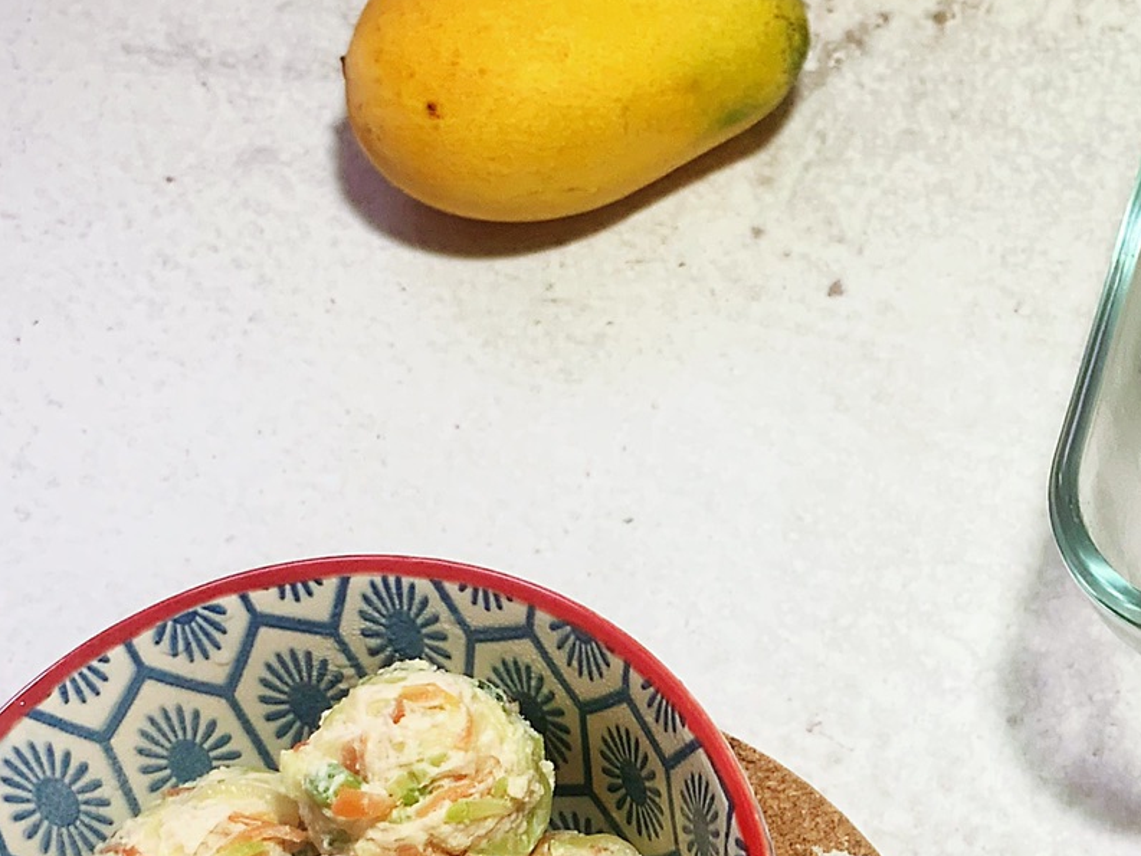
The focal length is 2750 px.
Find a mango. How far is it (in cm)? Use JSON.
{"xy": [569, 58], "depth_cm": 51.5}
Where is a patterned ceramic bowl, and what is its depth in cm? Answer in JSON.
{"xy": [248, 709], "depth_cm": 40.1}
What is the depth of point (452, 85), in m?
0.515
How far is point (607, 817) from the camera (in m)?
0.415
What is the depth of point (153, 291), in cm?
55.9
